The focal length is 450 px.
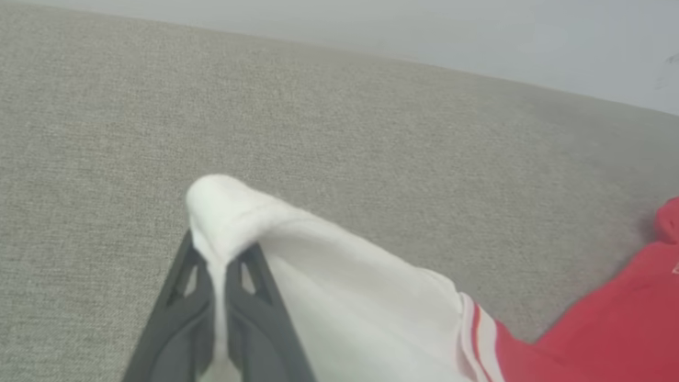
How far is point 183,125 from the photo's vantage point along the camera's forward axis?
0.27 m

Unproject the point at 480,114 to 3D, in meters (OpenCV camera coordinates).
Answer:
(0.117, -0.066, 0.417)

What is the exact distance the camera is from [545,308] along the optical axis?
260 mm

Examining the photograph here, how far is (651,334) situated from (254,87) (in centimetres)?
28.2

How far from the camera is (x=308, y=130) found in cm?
30.8

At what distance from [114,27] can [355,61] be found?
0.22 meters

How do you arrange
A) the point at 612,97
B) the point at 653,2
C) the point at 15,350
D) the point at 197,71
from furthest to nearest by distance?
the point at 612,97, the point at 653,2, the point at 197,71, the point at 15,350

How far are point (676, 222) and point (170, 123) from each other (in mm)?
347

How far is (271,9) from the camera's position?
58.8 cm

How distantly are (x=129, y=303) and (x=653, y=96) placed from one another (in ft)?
3.06

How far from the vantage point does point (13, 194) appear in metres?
0.19

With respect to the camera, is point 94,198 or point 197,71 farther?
point 197,71

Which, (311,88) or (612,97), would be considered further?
(612,97)

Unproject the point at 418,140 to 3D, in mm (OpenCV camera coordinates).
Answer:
(55, -36, 342)

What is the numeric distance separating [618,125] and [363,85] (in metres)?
0.28

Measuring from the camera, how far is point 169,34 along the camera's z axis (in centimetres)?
36.8

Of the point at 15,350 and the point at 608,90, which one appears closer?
the point at 15,350

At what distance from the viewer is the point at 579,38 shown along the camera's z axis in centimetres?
73.6

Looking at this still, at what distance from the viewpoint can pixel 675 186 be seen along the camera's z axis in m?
0.43

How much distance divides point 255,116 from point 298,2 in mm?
351

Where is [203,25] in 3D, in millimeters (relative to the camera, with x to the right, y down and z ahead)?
(-179, -222, 575)

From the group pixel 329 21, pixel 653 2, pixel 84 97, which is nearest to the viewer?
pixel 84 97

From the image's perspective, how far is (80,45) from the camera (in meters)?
0.31
